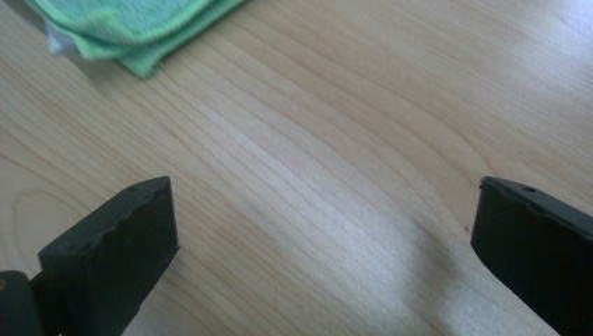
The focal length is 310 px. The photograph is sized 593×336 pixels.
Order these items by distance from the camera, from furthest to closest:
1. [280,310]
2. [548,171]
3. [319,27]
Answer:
[319,27] > [548,171] > [280,310]

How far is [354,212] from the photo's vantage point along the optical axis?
11.4 cm

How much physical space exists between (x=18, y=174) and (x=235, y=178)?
0.288 ft

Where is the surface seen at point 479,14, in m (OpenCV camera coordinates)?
(0.097, -0.081, 0.159)

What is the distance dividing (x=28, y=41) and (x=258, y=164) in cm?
13.9

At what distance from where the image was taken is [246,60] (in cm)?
14.6

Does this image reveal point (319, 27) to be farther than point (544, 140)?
Yes

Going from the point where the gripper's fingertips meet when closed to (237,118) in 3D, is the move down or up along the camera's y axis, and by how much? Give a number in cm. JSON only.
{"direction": "up", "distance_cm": 2.8}

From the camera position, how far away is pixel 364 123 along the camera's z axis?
0.13 m

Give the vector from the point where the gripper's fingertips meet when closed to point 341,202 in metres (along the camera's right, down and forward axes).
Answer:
(0.009, 0.007, 0.003)

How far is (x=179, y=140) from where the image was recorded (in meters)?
0.13

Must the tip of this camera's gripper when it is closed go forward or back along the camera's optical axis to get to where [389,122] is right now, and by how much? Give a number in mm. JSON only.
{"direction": "forward", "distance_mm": 18}

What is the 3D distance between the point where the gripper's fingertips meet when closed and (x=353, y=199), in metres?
0.01

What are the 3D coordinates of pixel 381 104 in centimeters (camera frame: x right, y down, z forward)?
(3.8, -2.8, 13.5)

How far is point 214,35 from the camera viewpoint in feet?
0.50

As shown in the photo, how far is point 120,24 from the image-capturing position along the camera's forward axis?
13.0cm

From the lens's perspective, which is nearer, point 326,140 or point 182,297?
point 182,297

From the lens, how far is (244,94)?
0.14 m

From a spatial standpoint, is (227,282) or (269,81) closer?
(227,282)

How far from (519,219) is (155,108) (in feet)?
0.45

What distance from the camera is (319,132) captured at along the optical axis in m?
0.13

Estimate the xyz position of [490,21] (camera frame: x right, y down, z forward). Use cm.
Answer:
(10.1, -7.6, 15.7)

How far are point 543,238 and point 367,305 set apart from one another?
5.5cm

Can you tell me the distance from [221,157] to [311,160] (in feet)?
0.12

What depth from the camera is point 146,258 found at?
7.2cm

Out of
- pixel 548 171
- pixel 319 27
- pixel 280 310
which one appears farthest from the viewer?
pixel 319 27
